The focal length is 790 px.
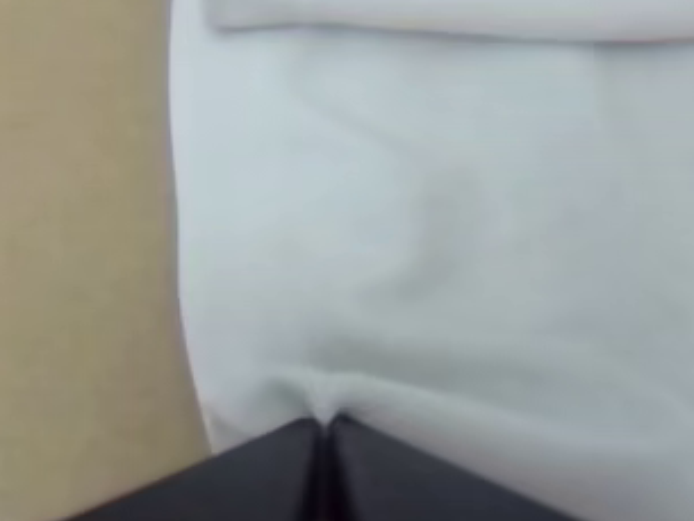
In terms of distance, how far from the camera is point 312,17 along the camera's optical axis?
0.191 m

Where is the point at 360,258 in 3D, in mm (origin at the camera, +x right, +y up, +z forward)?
(3, 1, 183)

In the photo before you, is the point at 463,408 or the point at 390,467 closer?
the point at 390,467

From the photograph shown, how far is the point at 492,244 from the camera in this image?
18.8 centimetres

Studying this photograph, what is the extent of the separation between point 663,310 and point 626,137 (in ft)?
0.152

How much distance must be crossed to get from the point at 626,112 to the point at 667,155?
0.016 metres

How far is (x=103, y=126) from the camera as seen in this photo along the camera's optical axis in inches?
7.17

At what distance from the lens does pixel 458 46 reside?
0.195m

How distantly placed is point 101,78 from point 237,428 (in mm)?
91

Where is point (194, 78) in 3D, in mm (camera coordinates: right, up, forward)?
(-37, 44, 186)

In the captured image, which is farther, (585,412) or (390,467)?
(585,412)

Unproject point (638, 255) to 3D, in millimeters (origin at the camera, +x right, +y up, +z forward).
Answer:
(75, 1, 193)

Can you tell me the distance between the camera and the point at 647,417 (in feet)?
0.614

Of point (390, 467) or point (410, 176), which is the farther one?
point (410, 176)

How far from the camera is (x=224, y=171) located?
0.184 meters

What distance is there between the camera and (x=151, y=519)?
0.065 m

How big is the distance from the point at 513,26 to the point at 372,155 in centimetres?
5.2

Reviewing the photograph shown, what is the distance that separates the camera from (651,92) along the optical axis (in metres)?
0.200

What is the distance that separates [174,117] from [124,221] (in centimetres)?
2.8

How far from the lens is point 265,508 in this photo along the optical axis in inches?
2.76

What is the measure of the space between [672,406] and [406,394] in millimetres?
71
